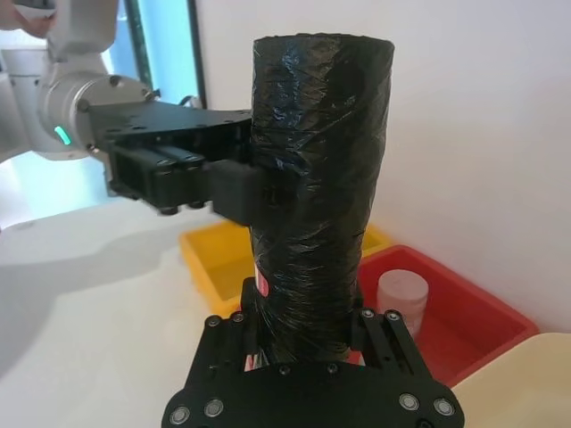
### If you stretched a string from the surface at (x=487, y=60) straight to the surface at (x=95, y=103), how long would it be? Use cm. Return JSON.
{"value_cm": 32.7}

### Is the surface at (x=545, y=390) at a shallower depth than the surface at (x=469, y=398)? Return JSON.
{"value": false}

### distance from camera to the surface at (x=186, y=29)? Use cm. Return JSON.
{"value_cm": 90.3}

### What's the distance between the surface at (x=547, y=81) and the surface at (x=293, y=222)? Use cm. Return JSON.
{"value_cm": 29.2}

